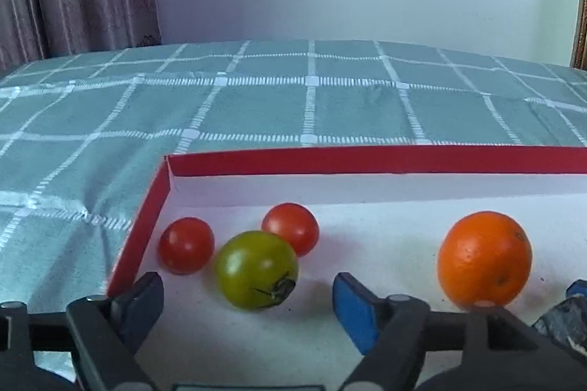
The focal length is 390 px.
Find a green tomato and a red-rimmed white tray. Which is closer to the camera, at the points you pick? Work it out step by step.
Green tomato: at (255, 265), depth ≈ 14.9 cm
Red-rimmed white tray: at (386, 206), depth ≈ 21.1 cm
Comparison: 14.9 < 21.1
Closer: green tomato
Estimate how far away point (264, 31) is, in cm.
107.9
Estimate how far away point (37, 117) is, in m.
0.359
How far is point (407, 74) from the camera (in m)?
0.392
